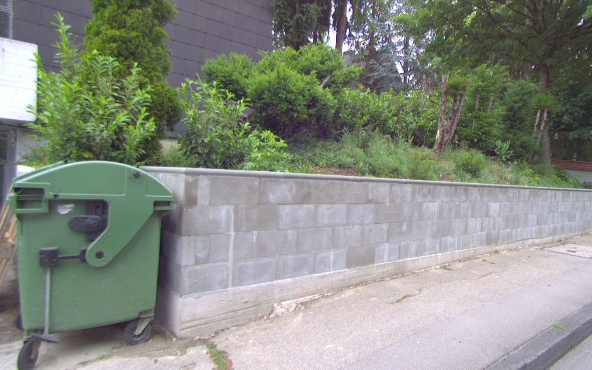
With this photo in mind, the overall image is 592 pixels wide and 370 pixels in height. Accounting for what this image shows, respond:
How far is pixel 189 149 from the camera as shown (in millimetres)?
5273

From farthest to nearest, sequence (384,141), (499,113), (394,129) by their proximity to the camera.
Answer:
(499,113) > (394,129) > (384,141)

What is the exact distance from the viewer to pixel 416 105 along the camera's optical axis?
1165cm

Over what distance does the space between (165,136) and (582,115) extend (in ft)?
57.9

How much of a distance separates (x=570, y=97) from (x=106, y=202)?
61.8ft

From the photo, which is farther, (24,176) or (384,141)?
(384,141)

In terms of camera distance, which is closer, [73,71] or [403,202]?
[73,71]

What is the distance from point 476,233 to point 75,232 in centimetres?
581

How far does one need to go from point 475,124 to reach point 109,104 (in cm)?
1068

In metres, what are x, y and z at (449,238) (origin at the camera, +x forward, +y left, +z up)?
(5.87, -2.37, -0.80)

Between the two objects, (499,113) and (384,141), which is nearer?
(384,141)

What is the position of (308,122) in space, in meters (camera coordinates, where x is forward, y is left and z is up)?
(7.58, -0.25, 1.18)

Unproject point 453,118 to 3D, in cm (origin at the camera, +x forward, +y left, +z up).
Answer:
(1014, -422, 171)

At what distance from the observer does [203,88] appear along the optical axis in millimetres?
5694

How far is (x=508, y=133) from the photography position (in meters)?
12.7

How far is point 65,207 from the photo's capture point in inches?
112

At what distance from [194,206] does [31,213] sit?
1121 mm

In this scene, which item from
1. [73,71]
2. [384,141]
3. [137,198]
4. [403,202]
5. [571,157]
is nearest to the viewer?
[137,198]

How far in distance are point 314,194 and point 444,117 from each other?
730 cm

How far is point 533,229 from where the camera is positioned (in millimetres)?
7801

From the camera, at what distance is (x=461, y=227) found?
608 cm

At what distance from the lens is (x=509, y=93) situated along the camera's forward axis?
12.8 metres

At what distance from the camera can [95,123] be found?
419cm
